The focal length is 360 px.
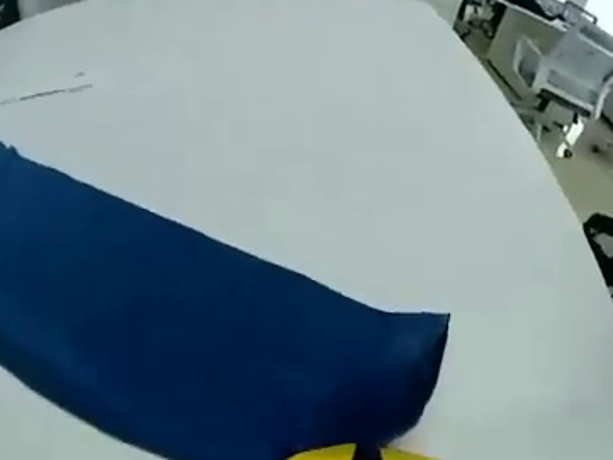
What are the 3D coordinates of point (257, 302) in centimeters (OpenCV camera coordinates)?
(-2.2, 3.1, 15.3)

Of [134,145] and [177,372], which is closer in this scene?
[177,372]

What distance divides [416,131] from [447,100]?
89 millimetres

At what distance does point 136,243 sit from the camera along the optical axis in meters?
0.171

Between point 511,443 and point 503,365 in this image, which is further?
point 503,365

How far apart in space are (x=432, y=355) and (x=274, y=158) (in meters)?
0.158

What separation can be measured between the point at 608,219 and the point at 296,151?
1449 mm

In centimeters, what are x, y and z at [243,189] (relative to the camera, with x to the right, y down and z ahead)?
(-3.7, -2.4, 20.9)

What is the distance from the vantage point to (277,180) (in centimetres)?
21.6

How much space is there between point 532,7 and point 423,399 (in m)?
2.546

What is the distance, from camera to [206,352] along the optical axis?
0.446ft

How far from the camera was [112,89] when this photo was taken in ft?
0.975

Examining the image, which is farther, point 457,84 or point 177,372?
point 457,84

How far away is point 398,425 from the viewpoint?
108 millimetres

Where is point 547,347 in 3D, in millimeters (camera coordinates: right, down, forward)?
(128, 60, 152)

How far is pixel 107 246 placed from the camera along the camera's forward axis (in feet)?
0.551

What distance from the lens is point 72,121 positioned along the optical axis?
261 millimetres

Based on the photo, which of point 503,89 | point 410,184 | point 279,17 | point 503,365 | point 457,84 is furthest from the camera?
point 503,89

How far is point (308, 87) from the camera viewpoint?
0.305m

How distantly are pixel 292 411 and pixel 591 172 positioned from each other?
106.33 inches

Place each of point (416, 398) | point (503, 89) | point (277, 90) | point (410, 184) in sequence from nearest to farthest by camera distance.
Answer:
point (416, 398)
point (410, 184)
point (277, 90)
point (503, 89)

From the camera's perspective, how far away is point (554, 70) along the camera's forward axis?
150.2 cm

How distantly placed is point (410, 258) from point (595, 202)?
2241mm
